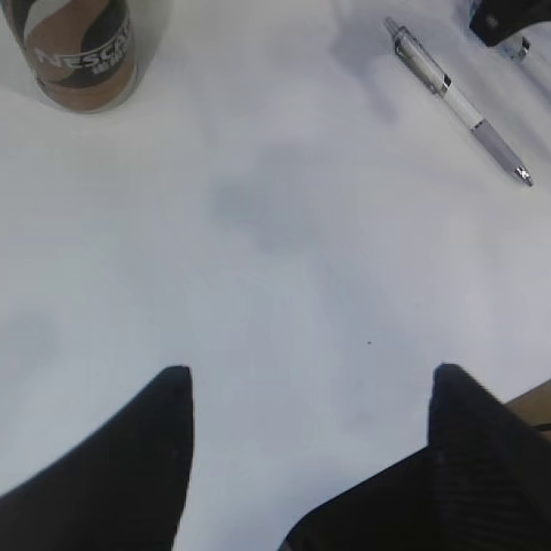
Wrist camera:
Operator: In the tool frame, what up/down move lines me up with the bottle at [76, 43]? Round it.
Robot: The TCP, moving up or down in the gripper's own frame to center on the bottle at [76, 43], needs to go 7 centimetres up.
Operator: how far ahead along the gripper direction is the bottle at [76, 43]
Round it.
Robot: In the pointing direction, the distance still to close between the jaws and the bottle at [76, 43] is 18 centimetres.
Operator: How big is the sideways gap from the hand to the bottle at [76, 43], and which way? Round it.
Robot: The arm's lateral step to align the jaws with the bottle at [76, 43] is 11 centimetres to the left.
